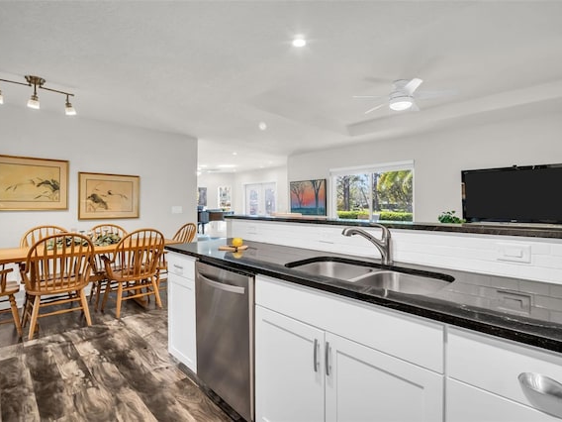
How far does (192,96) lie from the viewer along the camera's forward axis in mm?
3467

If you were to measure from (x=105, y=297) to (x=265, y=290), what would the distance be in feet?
9.31

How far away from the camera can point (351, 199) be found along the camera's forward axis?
644 centimetres

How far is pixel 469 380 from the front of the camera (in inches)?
32.9

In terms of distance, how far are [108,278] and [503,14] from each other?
13.9 ft

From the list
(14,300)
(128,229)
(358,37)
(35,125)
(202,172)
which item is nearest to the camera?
(358,37)

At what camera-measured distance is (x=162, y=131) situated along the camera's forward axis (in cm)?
507

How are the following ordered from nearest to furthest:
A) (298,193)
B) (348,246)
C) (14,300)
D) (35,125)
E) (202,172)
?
(348,246) < (14,300) < (35,125) < (298,193) < (202,172)

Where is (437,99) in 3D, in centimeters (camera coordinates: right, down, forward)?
(201, -143, 385)

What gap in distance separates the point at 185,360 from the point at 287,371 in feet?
3.30

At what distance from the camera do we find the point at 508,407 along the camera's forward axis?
2.54 ft

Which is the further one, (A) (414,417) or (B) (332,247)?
(B) (332,247)

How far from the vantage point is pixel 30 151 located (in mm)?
3983

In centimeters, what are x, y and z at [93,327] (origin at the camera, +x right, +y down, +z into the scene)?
(-181, 112, 306)

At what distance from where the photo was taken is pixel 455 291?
1.06 metres

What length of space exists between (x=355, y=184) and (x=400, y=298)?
5.55m

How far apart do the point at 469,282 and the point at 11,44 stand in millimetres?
3349

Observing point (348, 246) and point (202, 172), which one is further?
point (202, 172)

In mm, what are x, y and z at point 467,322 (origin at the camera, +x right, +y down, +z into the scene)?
(512, 305, 821)

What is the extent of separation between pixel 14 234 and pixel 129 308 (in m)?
1.77

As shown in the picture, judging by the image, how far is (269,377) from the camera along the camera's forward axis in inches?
57.4

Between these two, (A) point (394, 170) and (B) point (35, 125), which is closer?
(B) point (35, 125)

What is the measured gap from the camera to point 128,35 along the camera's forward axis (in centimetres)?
225
